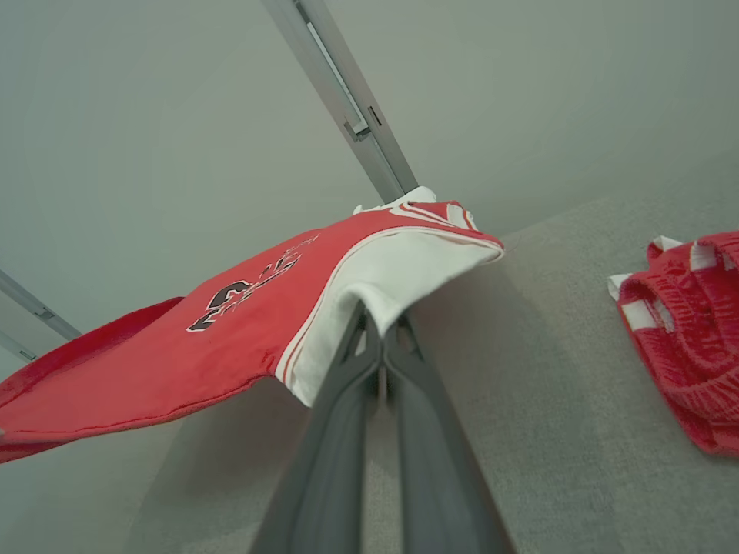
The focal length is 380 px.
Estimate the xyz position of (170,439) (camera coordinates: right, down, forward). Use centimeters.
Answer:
(-22.2, 18.3, 41.9)

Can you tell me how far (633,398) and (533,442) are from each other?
0.199 ft

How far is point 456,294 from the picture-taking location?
0.353 metres

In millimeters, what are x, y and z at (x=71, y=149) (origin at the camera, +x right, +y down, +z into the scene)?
(-553, -237, 683)

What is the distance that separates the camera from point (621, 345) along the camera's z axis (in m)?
0.236

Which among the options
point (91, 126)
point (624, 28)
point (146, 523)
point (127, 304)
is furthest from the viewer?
point (127, 304)

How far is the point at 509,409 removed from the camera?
0.241m

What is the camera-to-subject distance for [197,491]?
332 mm

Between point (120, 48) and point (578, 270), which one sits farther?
point (120, 48)

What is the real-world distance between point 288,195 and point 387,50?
29.2cm

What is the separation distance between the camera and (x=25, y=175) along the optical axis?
72.7 centimetres

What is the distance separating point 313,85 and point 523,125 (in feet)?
1.089

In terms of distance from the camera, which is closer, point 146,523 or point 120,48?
point 146,523

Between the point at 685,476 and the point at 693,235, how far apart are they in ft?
0.611

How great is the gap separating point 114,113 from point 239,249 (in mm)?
318

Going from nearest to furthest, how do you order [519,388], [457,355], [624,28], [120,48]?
[519,388], [457,355], [624,28], [120,48]

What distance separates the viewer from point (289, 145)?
638 millimetres

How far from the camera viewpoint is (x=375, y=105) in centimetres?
59.3

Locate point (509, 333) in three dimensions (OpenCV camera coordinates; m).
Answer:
(0.107, 0.043, 0.287)

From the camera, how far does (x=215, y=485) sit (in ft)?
1.066

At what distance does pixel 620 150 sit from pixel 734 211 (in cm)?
37.7

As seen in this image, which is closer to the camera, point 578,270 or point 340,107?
point 578,270

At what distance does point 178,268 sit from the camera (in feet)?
2.727
